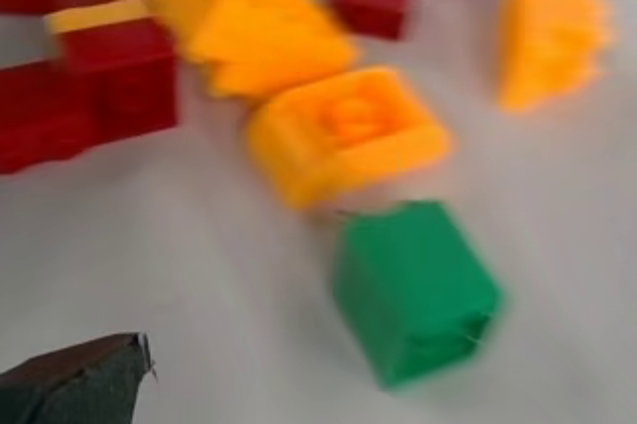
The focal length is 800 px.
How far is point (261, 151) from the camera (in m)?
0.25
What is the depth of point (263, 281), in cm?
22.9
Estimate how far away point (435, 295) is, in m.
0.20
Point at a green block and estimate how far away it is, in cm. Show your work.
Position in the image: (417, 297)
Endpoints: (372, 214), (454, 363)
Span in the image = √((454 - 372)² + (363 - 214)²) = 170 px
Real span ≈ 4.6 cm
Depth = focal length · real span / span in the image = 800 · 4.6 / 170 = 21.6 cm
